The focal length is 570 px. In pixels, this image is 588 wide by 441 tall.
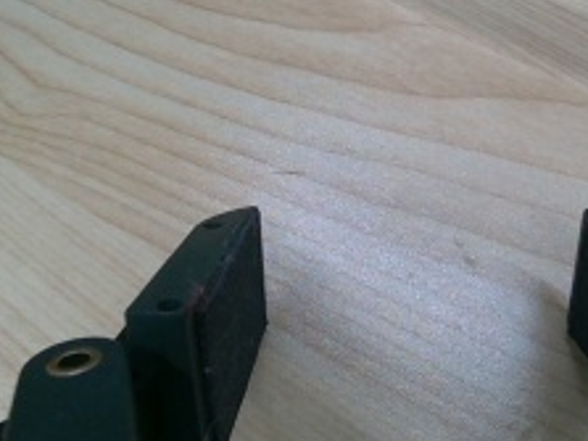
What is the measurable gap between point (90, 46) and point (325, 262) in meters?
0.086

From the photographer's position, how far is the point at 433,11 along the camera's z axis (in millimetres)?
144

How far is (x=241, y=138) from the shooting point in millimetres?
130

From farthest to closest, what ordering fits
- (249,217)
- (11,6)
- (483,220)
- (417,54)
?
(11,6) > (417,54) > (483,220) > (249,217)

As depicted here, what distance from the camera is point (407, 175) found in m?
0.120

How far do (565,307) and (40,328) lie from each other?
0.099 m

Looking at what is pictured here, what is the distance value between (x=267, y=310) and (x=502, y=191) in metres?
0.054

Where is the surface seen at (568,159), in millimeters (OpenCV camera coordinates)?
(60, -13, 118)

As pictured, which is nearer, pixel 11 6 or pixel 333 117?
pixel 333 117

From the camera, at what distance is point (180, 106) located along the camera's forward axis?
0.137 metres

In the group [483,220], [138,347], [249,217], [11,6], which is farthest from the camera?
[11,6]

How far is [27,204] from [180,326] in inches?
3.10

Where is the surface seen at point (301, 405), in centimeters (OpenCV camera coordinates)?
(0.2, 3.2, 9.9)

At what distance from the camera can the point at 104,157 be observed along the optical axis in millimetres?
132

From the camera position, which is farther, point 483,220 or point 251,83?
point 251,83

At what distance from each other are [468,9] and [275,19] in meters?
0.050

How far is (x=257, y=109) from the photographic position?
134 mm

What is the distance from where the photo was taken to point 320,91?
135 mm

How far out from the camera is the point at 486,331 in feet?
0.333

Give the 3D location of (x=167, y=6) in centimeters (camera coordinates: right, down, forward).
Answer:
(-3.2, -5.6, 15.5)

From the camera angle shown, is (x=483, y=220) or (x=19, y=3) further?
(x=19, y=3)

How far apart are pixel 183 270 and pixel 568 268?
7.5 centimetres

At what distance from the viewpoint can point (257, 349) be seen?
0.101 meters
